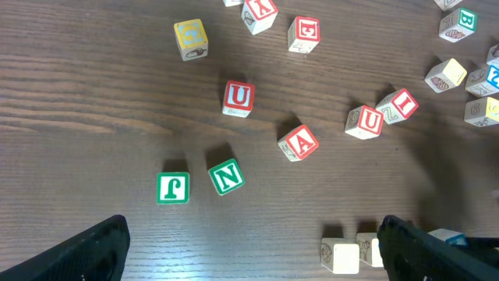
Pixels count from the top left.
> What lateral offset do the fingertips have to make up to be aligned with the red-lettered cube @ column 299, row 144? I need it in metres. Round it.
Maybe 0.05 metres right.
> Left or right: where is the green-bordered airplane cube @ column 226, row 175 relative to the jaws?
The green-bordered airplane cube @ column 226, row 175? left.
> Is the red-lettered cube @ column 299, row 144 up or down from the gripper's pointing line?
In gripper coordinates, pointing straight at the red-lettered cube @ column 299, row 144 requires the gripper to move down.
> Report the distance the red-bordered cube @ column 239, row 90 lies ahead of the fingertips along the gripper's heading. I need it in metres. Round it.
The red-bordered cube @ column 239, row 90: 0.20 metres.
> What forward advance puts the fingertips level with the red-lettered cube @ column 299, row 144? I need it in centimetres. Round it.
Still 18 centimetres.
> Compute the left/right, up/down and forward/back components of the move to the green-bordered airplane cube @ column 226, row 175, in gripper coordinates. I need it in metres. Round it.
Go 0.02 metres left, 0.07 metres down and 0.15 metres forward.
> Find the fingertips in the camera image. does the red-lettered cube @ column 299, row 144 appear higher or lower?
The red-lettered cube @ column 299, row 144 is higher in the camera image.
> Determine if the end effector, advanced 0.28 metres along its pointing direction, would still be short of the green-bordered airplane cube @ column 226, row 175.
no
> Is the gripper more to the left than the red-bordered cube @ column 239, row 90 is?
no
